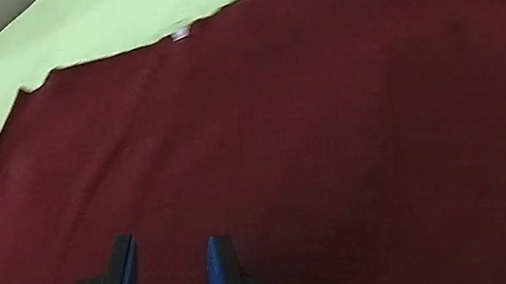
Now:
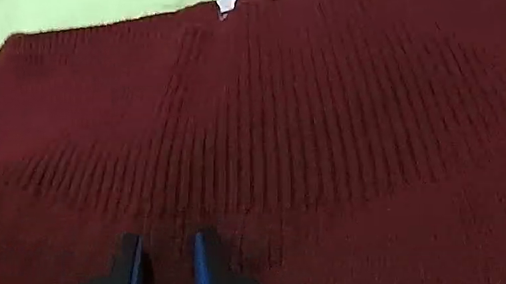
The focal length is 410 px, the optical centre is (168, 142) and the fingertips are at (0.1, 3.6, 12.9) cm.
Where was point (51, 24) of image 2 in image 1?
[78, 59]
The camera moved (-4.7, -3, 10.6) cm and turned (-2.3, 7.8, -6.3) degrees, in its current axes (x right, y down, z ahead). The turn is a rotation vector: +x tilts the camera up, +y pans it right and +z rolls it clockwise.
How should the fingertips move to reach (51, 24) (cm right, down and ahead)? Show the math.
In image 1: (78, 59)
Lens distortion: too large to triangulate
Estimated depth ≈ 26.2 cm
Right of the camera ≈ -7.9 cm
Down from the camera ≈ -8.0 cm
Offset = (right, down, depth) - fingertips = (-7.9, -8.0, 26.2) - (0.1, 3.6, 12.9) = (-8.0, -11.6, 13.3) cm
Between the fingers? no
